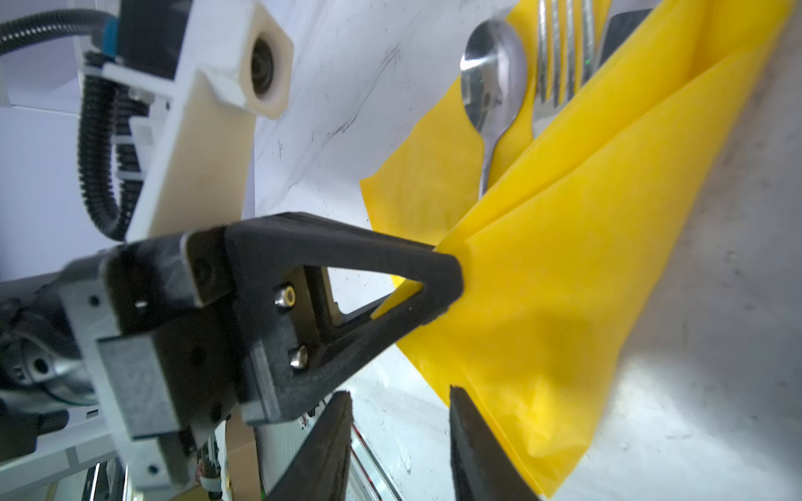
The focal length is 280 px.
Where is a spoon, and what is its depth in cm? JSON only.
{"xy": [494, 58], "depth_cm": 12.4}
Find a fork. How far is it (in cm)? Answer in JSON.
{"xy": [549, 96], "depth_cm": 12.0}
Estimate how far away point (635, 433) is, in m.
0.11
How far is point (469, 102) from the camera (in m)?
0.14
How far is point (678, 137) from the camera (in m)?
0.08
